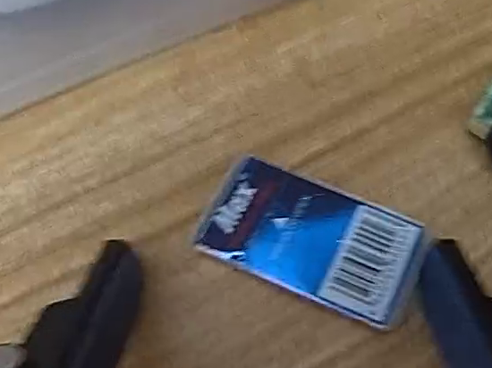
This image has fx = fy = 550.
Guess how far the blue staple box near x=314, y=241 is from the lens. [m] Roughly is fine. 0.12
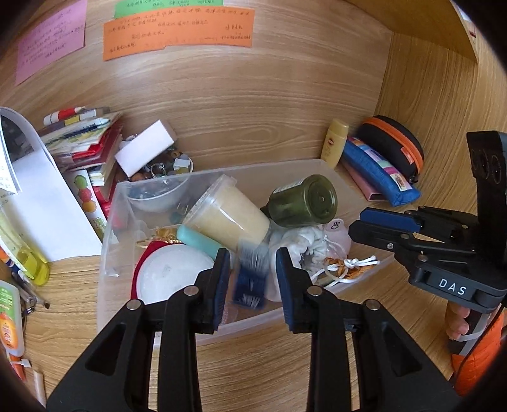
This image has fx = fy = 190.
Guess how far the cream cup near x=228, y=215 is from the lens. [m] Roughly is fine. 0.16
